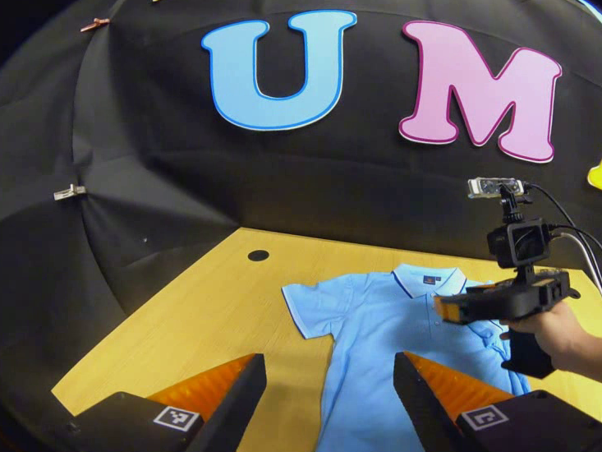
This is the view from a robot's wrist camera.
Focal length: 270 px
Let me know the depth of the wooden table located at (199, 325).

41.5cm

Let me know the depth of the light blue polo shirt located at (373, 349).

34.7cm

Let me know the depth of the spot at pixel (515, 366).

16.6cm

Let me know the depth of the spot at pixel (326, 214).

63.4cm

